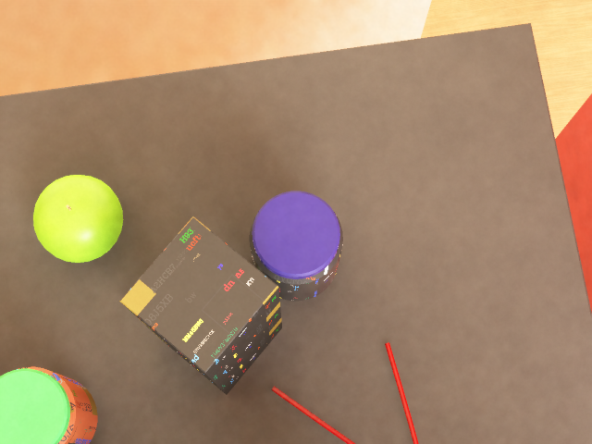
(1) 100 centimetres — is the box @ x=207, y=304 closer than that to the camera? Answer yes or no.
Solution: yes
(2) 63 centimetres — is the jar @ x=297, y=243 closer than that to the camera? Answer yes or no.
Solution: no
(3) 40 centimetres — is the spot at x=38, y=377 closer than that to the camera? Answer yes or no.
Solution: no
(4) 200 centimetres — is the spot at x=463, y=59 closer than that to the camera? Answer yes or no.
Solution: yes
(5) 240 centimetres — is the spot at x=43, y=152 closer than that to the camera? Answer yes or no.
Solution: yes
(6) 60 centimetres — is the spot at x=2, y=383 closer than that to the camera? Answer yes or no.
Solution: no
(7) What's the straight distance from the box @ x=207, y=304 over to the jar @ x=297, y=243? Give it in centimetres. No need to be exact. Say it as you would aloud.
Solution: fifteen centimetres
